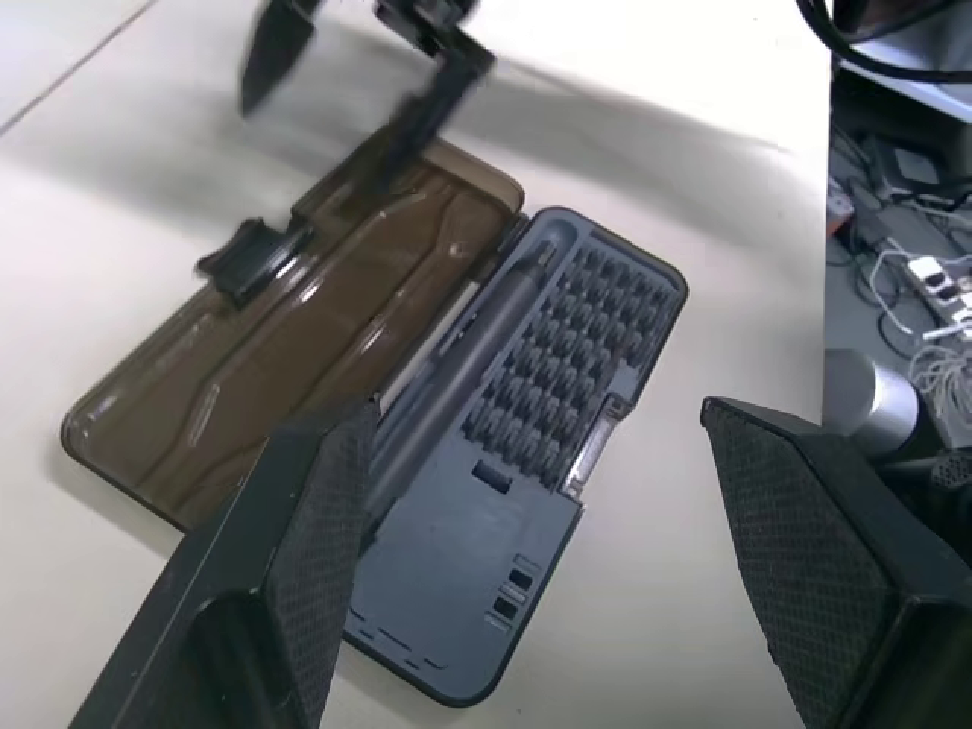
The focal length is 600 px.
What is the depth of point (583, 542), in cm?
22.6
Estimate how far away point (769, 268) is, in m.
0.312
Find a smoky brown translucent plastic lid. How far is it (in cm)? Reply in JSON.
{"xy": [176, 421], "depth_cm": 21.3}
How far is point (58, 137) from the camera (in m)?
0.274
